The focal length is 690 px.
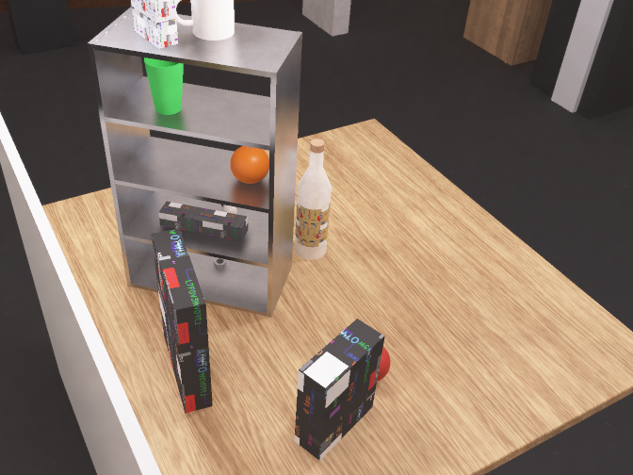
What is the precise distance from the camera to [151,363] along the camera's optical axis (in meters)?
1.372

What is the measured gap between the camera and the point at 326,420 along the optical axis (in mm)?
1158

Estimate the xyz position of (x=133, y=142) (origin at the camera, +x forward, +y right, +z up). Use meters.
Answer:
(1.400, -0.373, 0.193)

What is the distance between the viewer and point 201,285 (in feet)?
5.041

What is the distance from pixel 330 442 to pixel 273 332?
30.5 centimetres

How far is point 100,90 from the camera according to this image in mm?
1225

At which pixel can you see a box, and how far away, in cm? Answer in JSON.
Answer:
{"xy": [183, 319], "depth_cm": 113.1}

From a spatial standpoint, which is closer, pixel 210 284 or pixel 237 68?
pixel 237 68

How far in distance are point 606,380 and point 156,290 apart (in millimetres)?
959

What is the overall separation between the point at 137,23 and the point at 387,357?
2.510 feet

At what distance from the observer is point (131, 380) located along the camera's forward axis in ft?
4.386

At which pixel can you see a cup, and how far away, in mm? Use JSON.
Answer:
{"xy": [165, 85], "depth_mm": 1230}

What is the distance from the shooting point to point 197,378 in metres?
1.235

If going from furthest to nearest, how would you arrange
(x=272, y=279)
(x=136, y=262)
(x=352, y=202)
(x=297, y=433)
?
(x=352, y=202) > (x=136, y=262) > (x=272, y=279) > (x=297, y=433)

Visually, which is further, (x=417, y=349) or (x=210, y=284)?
(x=210, y=284)

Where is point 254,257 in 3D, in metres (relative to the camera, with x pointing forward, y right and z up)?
(1.406, -0.126, -0.041)

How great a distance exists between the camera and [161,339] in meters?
1.420

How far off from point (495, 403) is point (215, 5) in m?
0.899

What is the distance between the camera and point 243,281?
1554 mm
